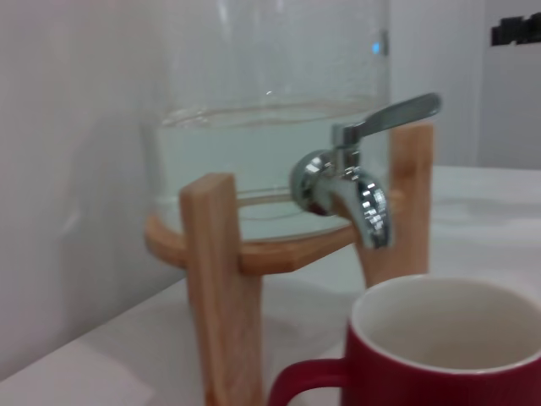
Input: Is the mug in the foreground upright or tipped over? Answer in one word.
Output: Upright
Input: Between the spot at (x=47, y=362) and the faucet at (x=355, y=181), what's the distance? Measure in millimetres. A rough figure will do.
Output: 258 millimetres
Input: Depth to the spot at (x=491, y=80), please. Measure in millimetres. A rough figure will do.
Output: 1086 millimetres
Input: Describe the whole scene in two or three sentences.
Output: A clear dispenser partly filled with clear liquid rests on a wooden stand on a white surface. It has a shiny metal tap with a lever handle, and a mug that is red outside and white inside is in the foreground. The walls behind are plain and pale.
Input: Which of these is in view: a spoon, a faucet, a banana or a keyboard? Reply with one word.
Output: Faucet
